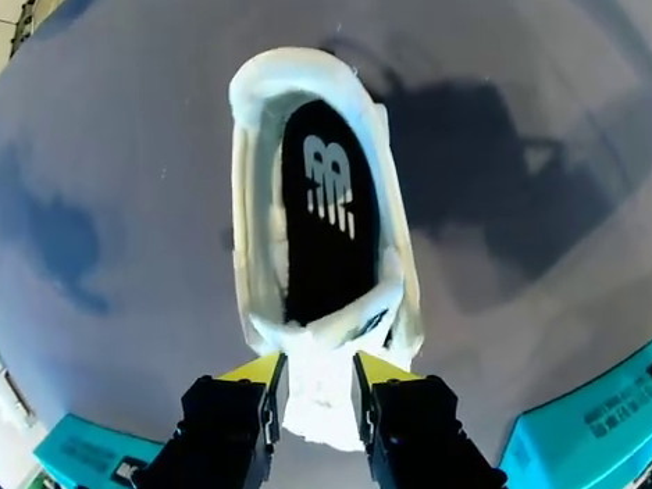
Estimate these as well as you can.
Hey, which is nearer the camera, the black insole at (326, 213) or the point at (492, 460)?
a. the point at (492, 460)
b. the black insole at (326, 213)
b. the black insole at (326, 213)

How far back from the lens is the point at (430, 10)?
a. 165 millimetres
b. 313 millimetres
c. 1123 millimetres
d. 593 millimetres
a. 165 millimetres

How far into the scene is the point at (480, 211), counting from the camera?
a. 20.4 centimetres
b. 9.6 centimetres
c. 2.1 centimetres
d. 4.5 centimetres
a. 20.4 centimetres

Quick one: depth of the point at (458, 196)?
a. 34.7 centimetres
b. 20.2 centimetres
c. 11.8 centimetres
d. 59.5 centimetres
b. 20.2 centimetres

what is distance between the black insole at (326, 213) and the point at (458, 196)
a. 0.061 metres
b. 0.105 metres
b. 0.105 metres

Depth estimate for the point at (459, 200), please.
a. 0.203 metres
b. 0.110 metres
a. 0.203 metres

